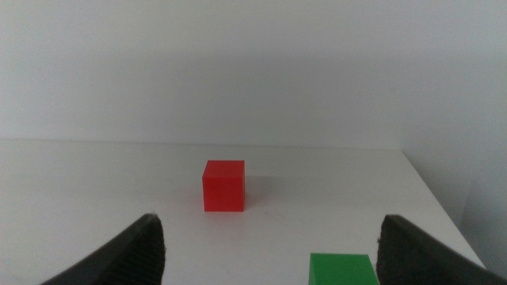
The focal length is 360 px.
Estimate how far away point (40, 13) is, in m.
0.59
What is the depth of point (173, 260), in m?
0.37
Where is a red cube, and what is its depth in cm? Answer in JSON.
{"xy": [223, 186], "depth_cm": 43.8}
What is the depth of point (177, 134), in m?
0.66
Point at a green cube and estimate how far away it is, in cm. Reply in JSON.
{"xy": [341, 268], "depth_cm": 28.1}
